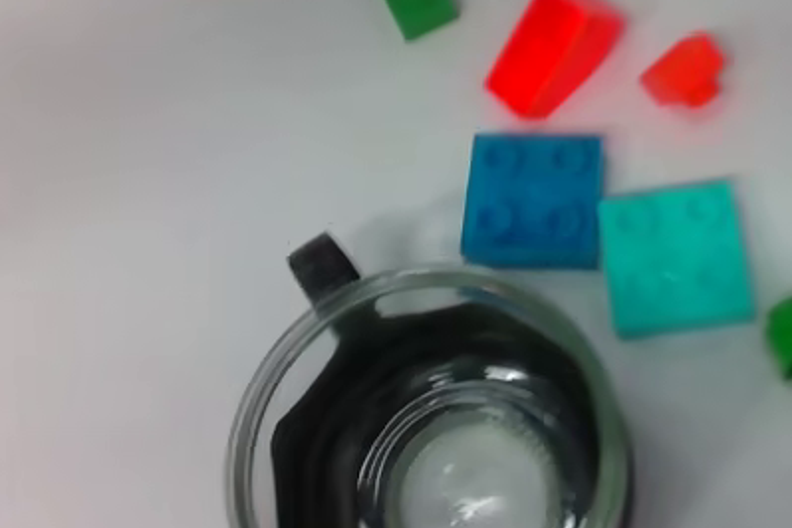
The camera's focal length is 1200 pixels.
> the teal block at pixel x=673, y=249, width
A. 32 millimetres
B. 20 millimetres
A. 32 millimetres
